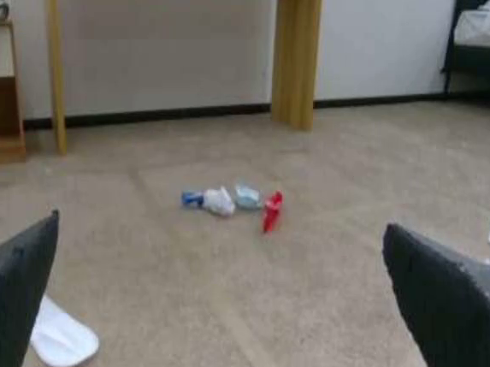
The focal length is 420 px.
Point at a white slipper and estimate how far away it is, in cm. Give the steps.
Location: (62, 341)
Edge pixels: (42, 360), (73, 319)
Apparent size = √((73 − 42)² + (360 − 319)²) = 51 px
Actual size ≈ 9.8 cm
Distance from the camera = focal length × actual size ÷ apparent size = 420 × 9.8 ÷ 51 = 80.7 cm
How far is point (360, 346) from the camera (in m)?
0.843
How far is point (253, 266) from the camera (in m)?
1.102
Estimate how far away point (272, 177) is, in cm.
168.7
